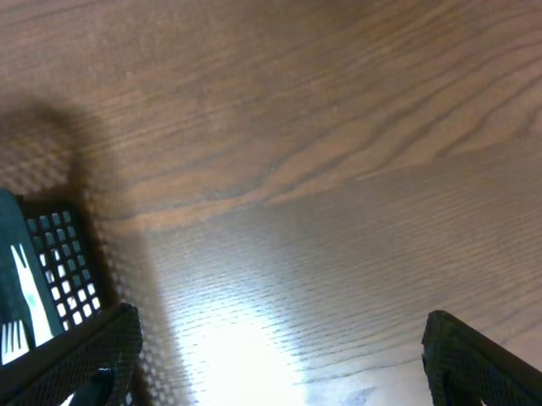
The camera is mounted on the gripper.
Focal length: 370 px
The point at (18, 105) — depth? I'd estimate 31.0 cm.
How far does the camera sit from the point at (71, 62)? It's about 30.4 cm away.
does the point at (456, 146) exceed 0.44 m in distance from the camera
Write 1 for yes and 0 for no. 0
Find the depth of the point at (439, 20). It's roughly 28.5 cm from the lens.
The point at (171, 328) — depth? The depth is 32.5 cm.
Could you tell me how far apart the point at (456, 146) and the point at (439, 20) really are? Somewhere around 10.0 cm.
